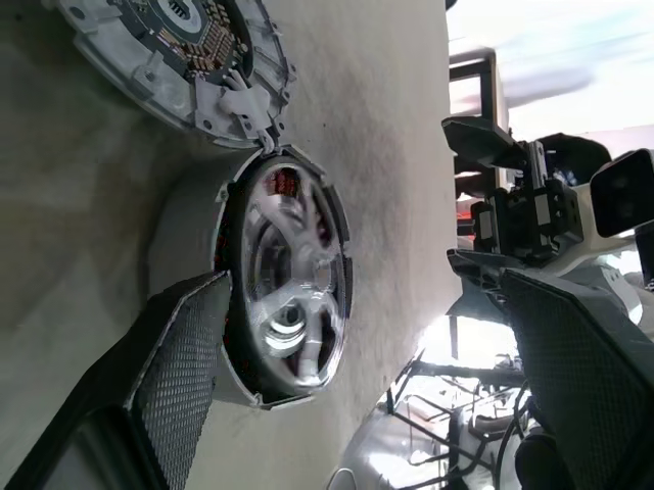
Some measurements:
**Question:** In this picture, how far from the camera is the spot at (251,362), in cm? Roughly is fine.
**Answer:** approximately 13 centimetres

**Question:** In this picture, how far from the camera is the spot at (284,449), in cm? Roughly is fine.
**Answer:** approximately 19 centimetres

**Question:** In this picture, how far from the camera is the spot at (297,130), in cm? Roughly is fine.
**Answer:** approximately 22 centimetres

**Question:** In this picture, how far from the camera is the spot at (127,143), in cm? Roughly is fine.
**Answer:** approximately 12 centimetres

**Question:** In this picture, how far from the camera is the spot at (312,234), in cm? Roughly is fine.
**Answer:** approximately 16 centimetres

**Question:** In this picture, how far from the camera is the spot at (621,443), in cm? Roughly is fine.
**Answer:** approximately 6 centimetres

